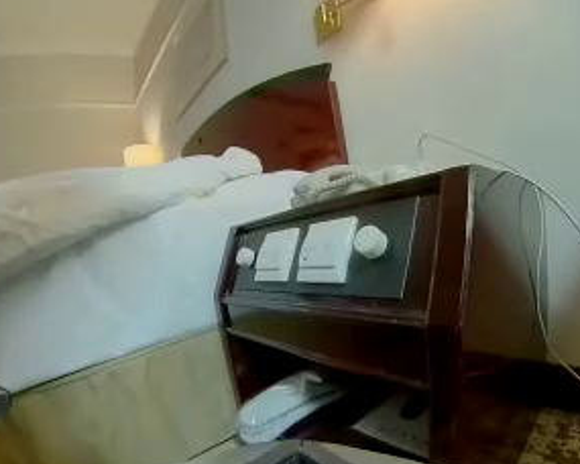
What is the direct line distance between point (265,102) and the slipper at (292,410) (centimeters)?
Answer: 115.6 cm
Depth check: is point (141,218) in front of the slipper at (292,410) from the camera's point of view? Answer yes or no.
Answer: no
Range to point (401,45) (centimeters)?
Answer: 79.0 cm
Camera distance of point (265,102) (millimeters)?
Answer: 1257 mm
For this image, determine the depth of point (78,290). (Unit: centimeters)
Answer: 48.9 cm
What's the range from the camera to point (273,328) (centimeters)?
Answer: 46.3 cm
